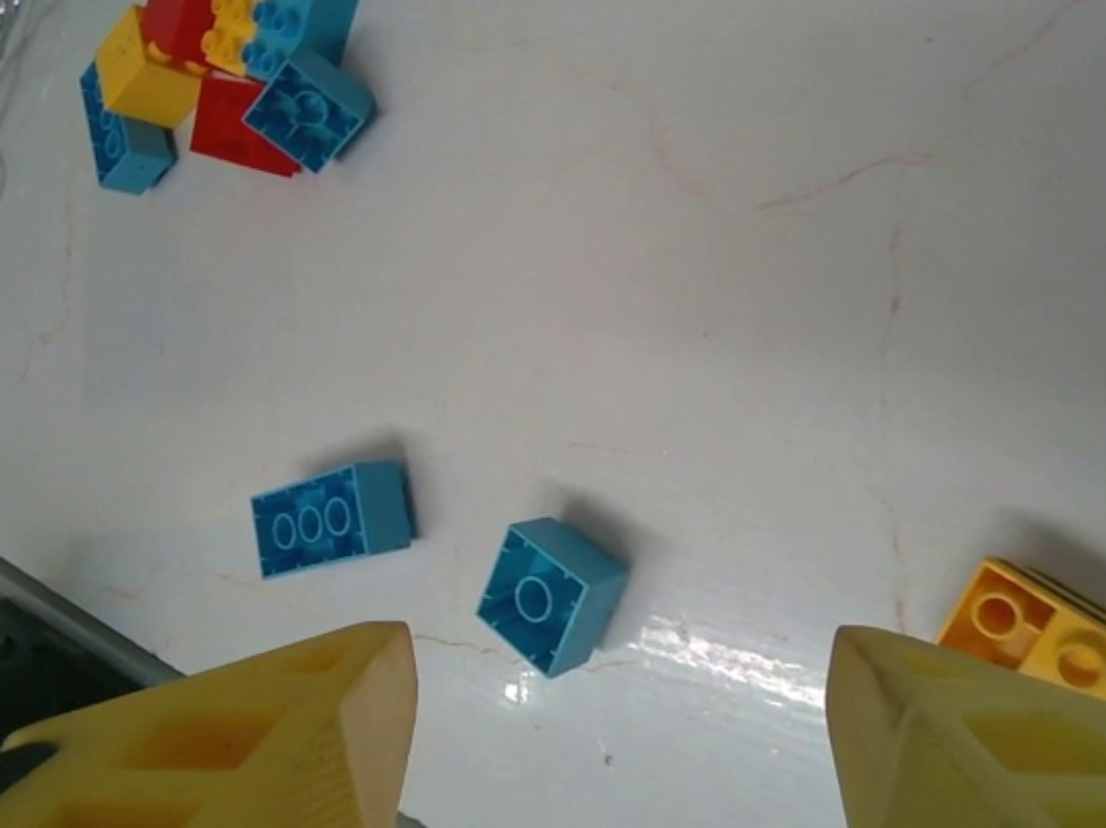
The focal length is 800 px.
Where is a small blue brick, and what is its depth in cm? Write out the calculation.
Pixel: (555, 591)
Opposite edges: (520, 652), (579, 534)
Size in the image = √((579 − 520)² + (652 − 534)²) = 132 px
Real size ≈ 3.7 cm
Depth = focal length × real size ÷ size in the image = 800 × 3.7 ÷ 132 = 22.4 cm
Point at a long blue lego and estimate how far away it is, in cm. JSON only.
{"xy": [305, 11], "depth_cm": 29.5}
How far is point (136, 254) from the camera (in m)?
0.404
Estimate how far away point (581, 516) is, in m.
0.241
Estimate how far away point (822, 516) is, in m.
0.199
